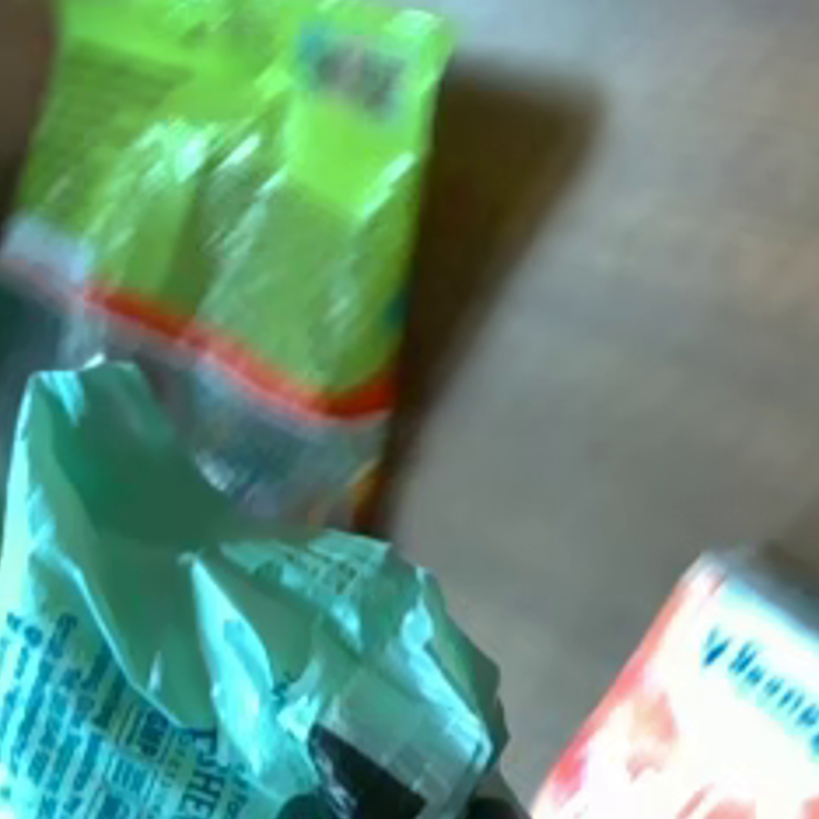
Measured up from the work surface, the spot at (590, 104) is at 0.00 meters.
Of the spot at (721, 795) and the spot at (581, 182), the spot at (581, 182) is lower.
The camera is 0.22 meters above the work surface.
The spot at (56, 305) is 0.04 meters above the work surface.
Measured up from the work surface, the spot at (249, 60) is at 0.02 meters.
